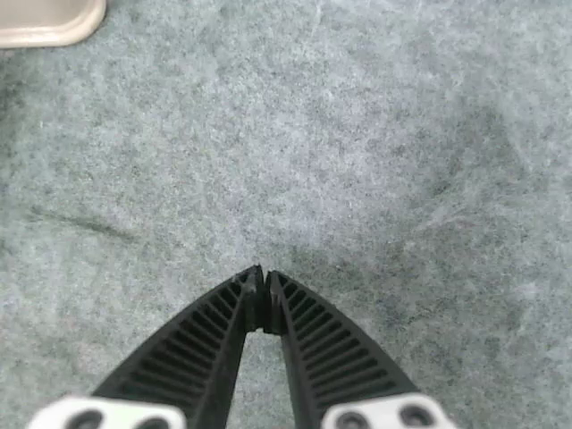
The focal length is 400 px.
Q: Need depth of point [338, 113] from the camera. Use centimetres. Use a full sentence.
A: Seen from the camera, point [338, 113] lies at a depth of 16.7cm.
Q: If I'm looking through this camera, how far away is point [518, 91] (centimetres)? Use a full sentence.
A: In this image, the depth of point [518, 91] is roughly 17.2cm.
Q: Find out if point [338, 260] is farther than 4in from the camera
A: Yep.
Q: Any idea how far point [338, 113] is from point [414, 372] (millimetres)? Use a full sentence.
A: The distance separating point [338, 113] and point [414, 372] is roughly 105mm.
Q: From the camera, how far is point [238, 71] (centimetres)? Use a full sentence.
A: The depth of point [238, 71] is 16.7cm.
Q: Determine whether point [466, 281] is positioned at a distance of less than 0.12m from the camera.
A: Nope.
